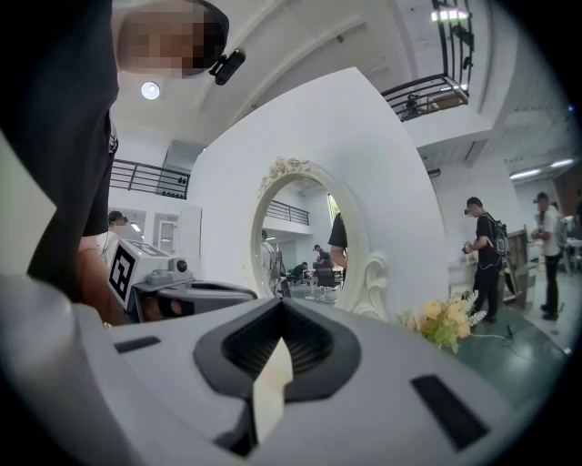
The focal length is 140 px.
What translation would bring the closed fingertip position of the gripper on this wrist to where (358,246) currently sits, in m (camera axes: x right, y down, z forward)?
(0.187, -0.017, 0.220)

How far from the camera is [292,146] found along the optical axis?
558mm

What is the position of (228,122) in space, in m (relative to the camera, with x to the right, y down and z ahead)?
(-2.168, -4.015, 4.010)

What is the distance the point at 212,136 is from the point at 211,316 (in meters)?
6.11

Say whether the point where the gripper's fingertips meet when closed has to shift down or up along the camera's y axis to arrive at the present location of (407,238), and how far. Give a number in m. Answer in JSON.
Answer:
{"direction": "up", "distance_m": 0.038}

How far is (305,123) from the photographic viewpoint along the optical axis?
519 millimetres

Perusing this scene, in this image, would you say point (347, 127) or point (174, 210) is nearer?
point (347, 127)

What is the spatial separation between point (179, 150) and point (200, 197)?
4161 millimetres

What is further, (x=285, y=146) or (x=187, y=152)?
(x=187, y=152)

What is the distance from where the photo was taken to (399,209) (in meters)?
0.29

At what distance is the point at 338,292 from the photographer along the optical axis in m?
0.36

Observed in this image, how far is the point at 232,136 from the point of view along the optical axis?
1189mm

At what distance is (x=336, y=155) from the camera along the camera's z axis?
0.41 metres

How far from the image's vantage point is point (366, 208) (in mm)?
341

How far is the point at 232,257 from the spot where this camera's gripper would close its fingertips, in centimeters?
86.0

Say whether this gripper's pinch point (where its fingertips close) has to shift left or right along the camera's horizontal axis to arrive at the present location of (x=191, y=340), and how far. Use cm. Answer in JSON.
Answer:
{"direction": "left", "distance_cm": 3.2}

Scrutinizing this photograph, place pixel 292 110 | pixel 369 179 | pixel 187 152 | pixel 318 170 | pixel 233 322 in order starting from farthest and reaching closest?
pixel 187 152, pixel 292 110, pixel 318 170, pixel 369 179, pixel 233 322

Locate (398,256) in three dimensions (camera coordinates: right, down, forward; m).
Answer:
(0.273, 0.060, 0.283)

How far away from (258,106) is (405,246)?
204.29 inches

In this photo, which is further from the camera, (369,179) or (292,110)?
(292,110)

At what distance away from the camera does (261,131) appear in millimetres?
782

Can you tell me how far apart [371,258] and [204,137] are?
6098 millimetres

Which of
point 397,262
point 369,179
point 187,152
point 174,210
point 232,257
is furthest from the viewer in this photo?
point 187,152

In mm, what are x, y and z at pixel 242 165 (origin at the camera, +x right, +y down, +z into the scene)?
(-328, -481, 905)

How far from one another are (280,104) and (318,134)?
0.52 meters

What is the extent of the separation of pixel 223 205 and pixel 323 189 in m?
0.93

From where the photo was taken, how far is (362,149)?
0.36 metres
